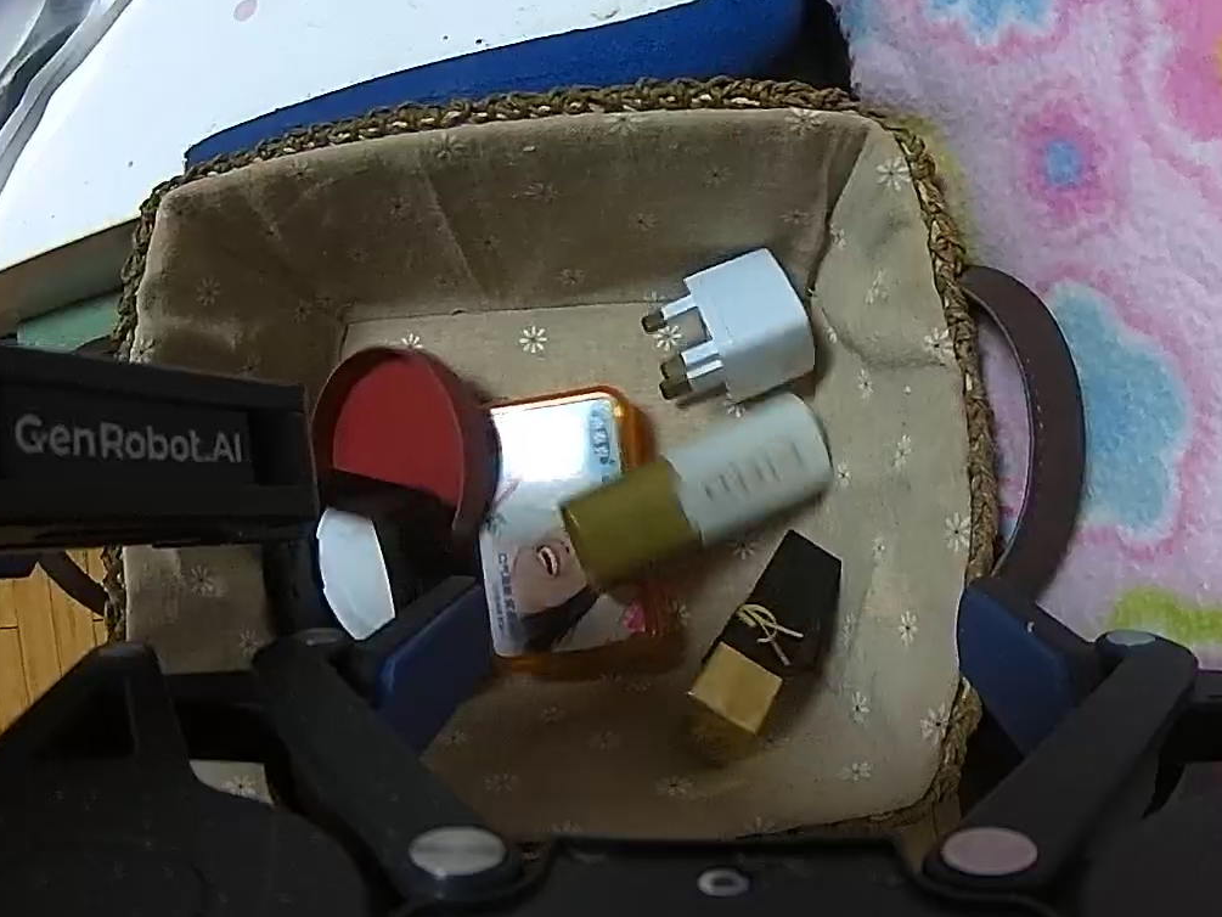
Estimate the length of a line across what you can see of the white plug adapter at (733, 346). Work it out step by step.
True span ≈ 4.2 cm
Endpoints: (711, 267), (749, 400)
Span in the image = sqrt((749 - 711)^2 + (400 - 267)^2) = 138 px
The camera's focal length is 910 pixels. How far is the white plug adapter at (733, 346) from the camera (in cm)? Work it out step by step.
Distance = focal length * true span / span in the image = 910 * 4.2 / 138 = 27.7 cm
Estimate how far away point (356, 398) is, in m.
0.295
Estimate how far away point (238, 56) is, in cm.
28.1
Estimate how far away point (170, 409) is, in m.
0.089
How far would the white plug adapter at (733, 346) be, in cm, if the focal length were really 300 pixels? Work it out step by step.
Distance = focal length * true span / span in the image = 300 * 4.2 / 138 = 9.1 cm
